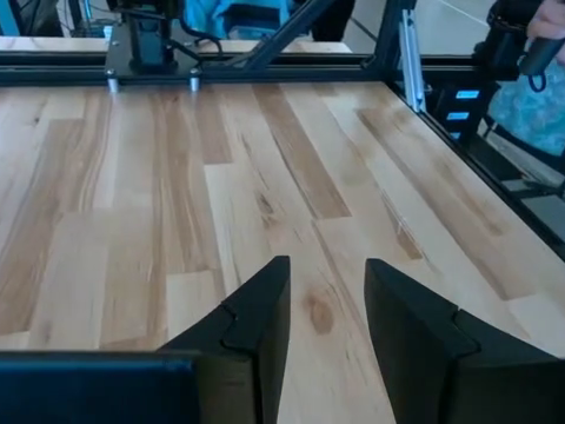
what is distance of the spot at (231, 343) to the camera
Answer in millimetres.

62 millimetres

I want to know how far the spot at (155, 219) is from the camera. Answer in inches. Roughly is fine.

14 inches

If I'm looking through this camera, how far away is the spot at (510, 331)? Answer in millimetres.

289 millimetres

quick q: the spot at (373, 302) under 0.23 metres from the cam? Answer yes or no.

yes

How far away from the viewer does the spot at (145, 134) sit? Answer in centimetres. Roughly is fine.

45 centimetres

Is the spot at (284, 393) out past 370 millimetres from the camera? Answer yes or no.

no

